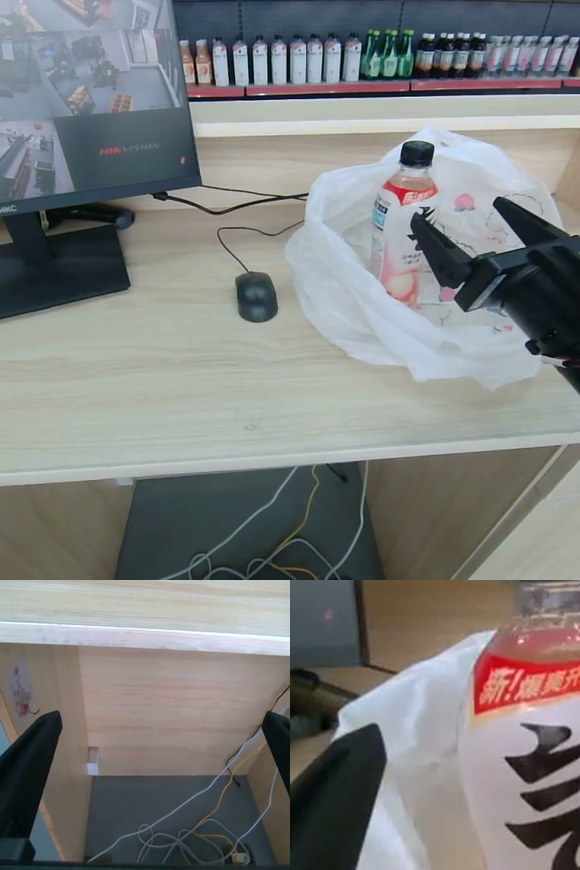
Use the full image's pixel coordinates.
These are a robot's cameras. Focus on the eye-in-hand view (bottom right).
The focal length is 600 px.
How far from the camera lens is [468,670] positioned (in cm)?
25.9

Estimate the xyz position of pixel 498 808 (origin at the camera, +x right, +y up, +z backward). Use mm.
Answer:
(17, -22, -156)

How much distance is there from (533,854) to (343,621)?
0.324 meters

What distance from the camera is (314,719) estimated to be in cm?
60.9

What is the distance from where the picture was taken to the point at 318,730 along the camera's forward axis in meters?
0.613

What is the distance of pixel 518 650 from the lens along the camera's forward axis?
0.500 ft

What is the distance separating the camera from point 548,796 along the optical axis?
0.145m

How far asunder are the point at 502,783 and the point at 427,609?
403 mm

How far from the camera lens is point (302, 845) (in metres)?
0.094

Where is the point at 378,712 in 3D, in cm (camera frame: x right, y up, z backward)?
(-2.0, 0.4, -24.1)

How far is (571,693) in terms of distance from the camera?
5.56 inches

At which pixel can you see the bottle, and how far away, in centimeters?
(564, 785), 14.3 centimeters

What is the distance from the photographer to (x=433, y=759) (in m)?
0.261

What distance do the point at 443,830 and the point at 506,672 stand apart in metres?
0.149
